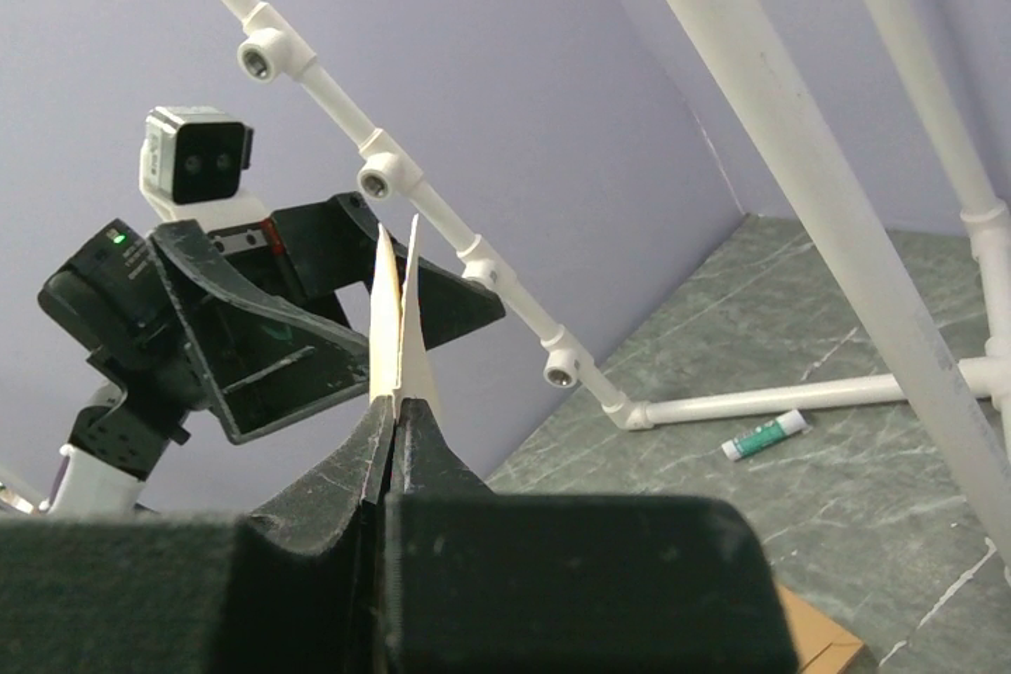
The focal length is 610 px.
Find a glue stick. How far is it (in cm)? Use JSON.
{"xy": [789, 421], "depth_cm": 60.5}
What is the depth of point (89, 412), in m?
0.384
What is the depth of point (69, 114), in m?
0.701
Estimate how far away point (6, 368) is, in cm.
75.1
